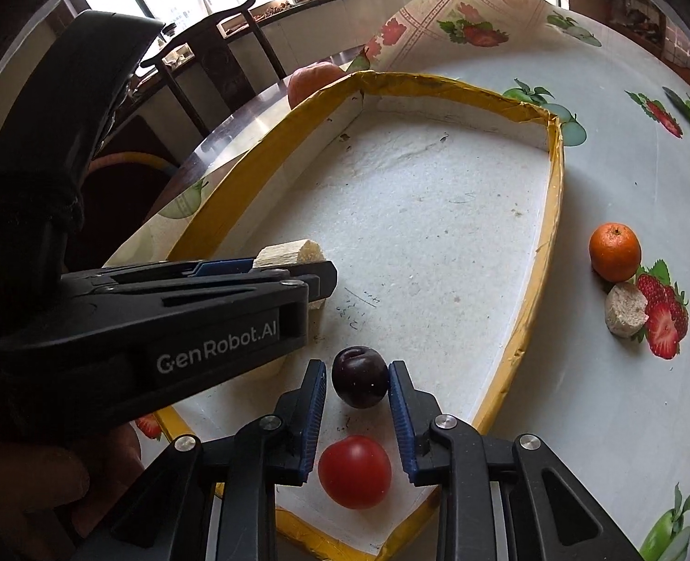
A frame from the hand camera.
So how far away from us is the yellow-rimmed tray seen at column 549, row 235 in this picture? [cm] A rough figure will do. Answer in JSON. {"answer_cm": 10}
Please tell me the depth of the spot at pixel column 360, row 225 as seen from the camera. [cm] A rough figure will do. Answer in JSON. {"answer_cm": 18}
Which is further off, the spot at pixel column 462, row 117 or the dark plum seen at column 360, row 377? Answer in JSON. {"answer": "spot at pixel column 462, row 117"}
